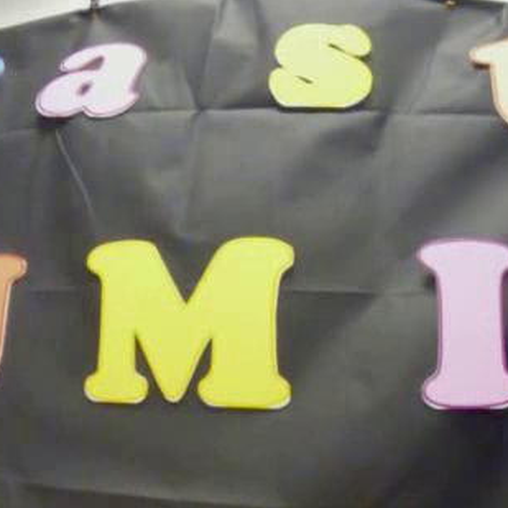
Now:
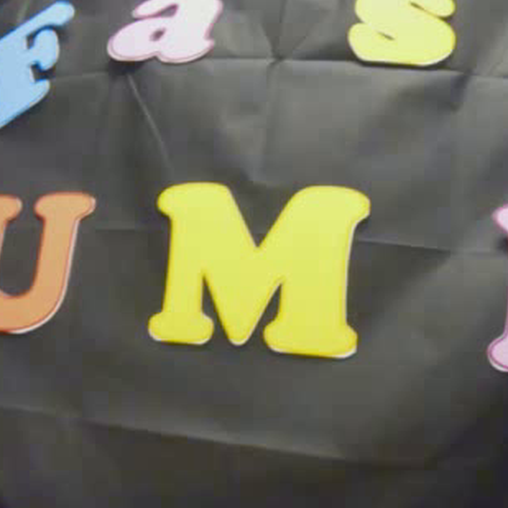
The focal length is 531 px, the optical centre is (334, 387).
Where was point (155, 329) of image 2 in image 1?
[91, 390]
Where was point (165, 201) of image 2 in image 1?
[94, 260]
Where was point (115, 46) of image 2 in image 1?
[44, 102]
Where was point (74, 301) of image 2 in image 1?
[11, 365]
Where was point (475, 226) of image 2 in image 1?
[401, 266]
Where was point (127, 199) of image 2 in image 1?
[57, 260]
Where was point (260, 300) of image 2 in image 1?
[192, 355]
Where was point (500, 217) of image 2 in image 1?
[424, 255]
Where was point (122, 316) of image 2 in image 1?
[58, 378]
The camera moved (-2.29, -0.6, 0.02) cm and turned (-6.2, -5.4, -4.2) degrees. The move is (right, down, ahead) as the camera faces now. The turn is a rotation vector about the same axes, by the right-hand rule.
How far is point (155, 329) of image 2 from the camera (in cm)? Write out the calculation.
In image 1: (91, 390)
Lens distortion: too large to triangulate
Estimated depth ≈ 76.7 cm
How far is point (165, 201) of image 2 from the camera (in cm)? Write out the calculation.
In image 1: (94, 260)
Lens distortion: too large to triangulate
Estimated depth ≈ 73.5 cm
